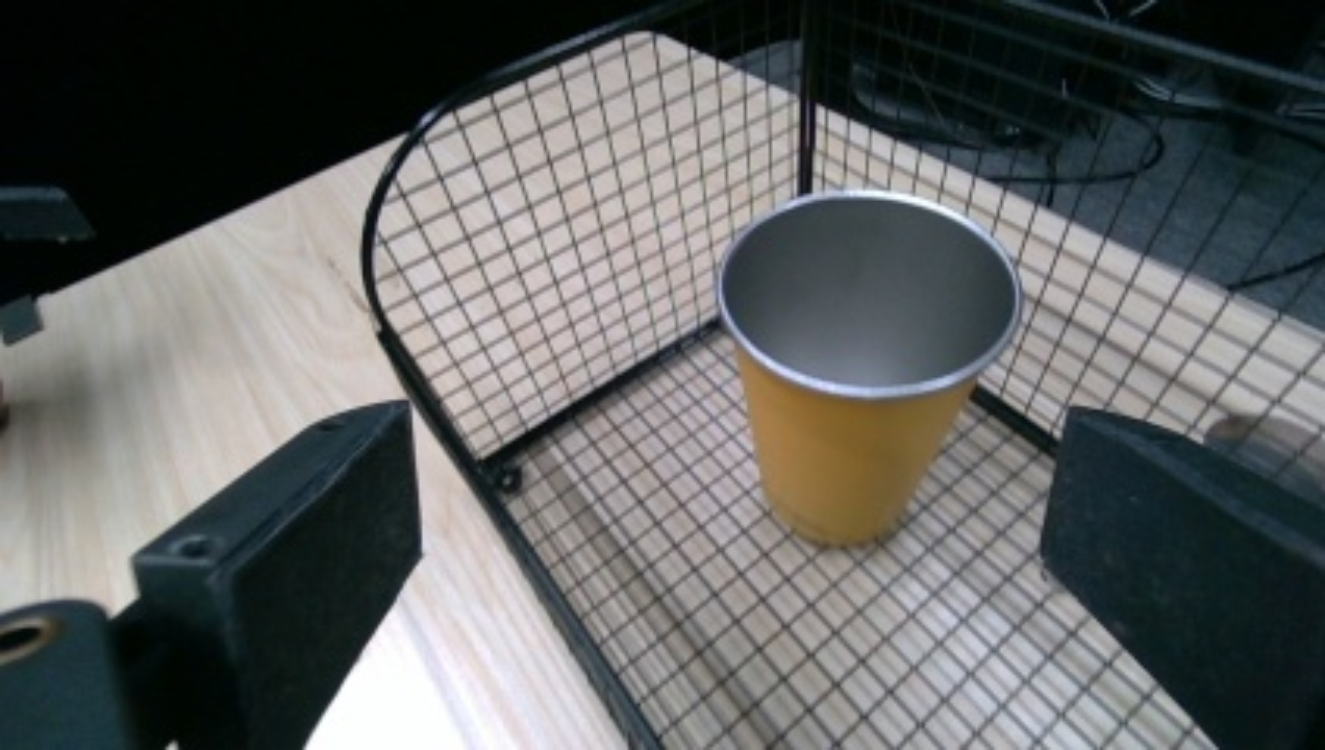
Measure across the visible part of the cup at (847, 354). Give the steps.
Physical size ≈ 7.9 cm
Edges: (723, 276), (953, 421)
Apparent size = √((953 − 723)² + (421 − 276)²) = 272 px
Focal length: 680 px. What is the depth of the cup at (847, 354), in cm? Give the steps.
Distance from the camera = focal length × physical size ÷ apparent size = 680 × 7.9 ÷ 272 = 19.8 cm
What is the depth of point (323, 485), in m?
0.069
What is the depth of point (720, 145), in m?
0.453
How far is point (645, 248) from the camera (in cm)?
39.6
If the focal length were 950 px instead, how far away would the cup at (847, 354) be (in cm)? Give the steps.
Distance from the camera = focal length × physical size ÷ apparent size = 950 × 7.9 ÷ 272 = 27.6 cm
